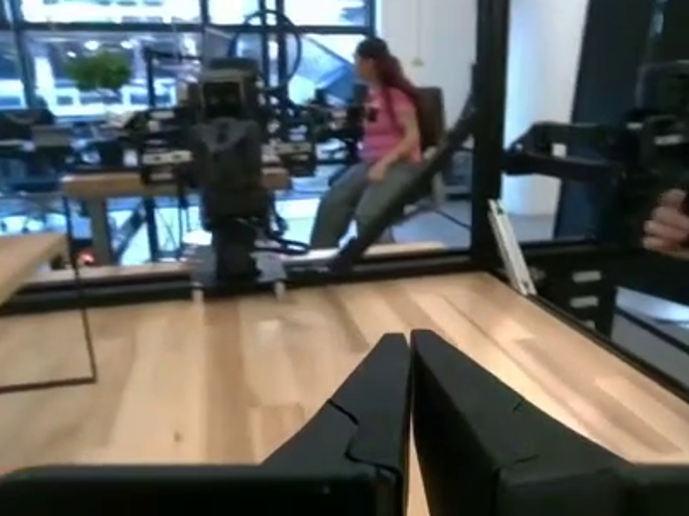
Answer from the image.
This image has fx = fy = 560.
Query: Let me know the depth of pixel <631, 424>.
A. 17 in
B. 27 in
C. 42 in
Result: A
Query: Less than 92 in between the lens and pixel <553, 26>?
A. Yes
B. No
Result: B
Query: Range to pixel <329, 17>?
A. 162 in
B. 351 in
C. 35 in
D. 75 in
Result: A
Query: Looking at this photo, what's the depth of pixel <681, 375>?
A. 96 in
B. 211 in
C. 20 in
D. 44 in
Result: C
Query: how far away is pixel <640, 383> from the camera in this shot
A. 36 in
B. 20 in
Result: B
Query: Could you estimate how far pixel <65, 446> is from the camera?
A. 9 in
B. 17 in
Result: B
Query: Please report the distance between the lens and pixel <4, 36>.
A. 148 in
B. 278 in
C. 79 in
D. 523 in
Result: A
